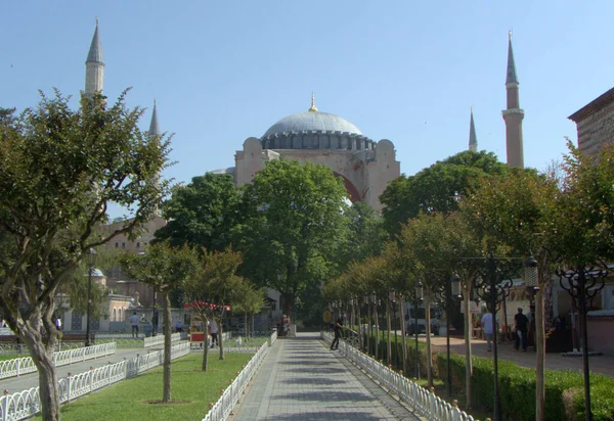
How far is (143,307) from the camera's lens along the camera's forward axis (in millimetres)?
55156

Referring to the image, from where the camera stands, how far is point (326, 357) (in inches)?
982

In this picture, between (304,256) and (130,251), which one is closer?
(130,251)

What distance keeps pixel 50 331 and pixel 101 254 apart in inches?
1415

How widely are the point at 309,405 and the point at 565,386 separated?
545cm

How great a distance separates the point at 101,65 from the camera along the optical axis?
5584cm

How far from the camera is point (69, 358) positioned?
21.7 meters

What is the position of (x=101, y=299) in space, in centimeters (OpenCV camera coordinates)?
(-1159, 506, 3850)

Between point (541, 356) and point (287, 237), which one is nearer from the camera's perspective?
point (541, 356)

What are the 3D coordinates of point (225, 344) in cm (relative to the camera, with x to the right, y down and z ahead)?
(-348, 576, 2914)

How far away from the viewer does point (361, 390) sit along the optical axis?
48.4 feet

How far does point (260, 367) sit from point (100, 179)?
1338 cm

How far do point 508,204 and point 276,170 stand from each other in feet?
104

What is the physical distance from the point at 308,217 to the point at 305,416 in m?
27.5

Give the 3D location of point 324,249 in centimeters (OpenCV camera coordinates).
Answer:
(103, 227, 3931)

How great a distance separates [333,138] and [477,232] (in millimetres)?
66954

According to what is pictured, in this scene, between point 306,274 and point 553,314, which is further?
point 306,274

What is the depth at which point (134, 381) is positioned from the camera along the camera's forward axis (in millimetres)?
15742

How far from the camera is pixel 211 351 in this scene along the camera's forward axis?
26.7 metres

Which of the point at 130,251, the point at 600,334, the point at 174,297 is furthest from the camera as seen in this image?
the point at 174,297

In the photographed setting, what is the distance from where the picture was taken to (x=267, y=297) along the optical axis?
49.4 m

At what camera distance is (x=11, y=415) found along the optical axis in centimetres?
989

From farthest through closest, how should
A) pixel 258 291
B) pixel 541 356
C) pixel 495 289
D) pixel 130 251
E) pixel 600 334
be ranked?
pixel 258 291, pixel 600 334, pixel 130 251, pixel 495 289, pixel 541 356
